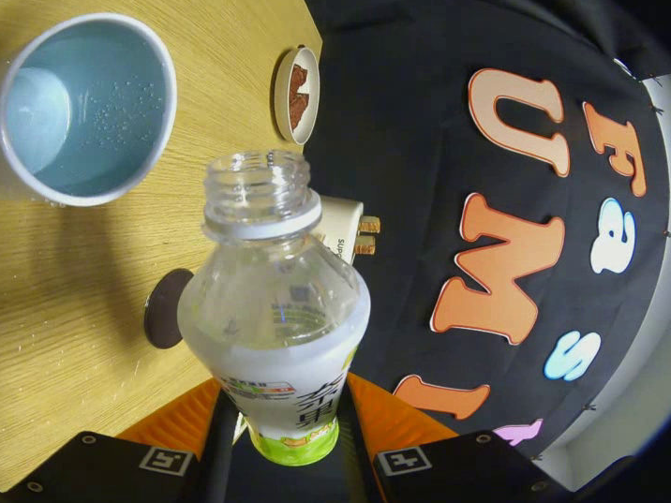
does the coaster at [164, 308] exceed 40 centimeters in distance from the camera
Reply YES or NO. NO.
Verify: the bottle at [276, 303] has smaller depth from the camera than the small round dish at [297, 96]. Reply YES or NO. YES.
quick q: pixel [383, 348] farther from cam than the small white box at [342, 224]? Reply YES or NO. YES.
